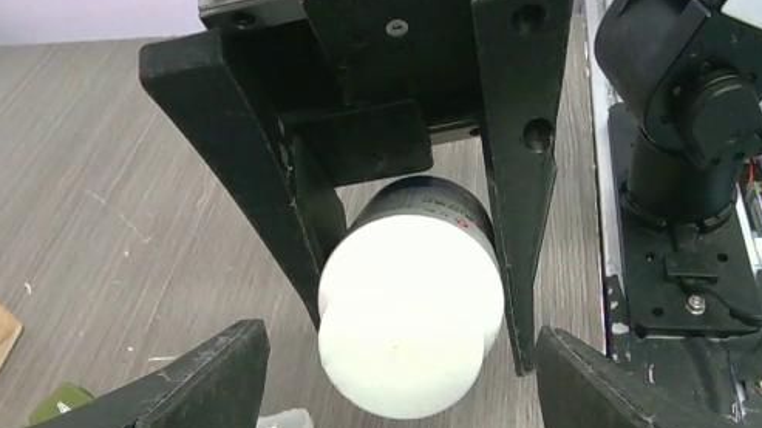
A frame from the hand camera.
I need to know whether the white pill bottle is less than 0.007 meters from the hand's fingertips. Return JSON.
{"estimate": false}
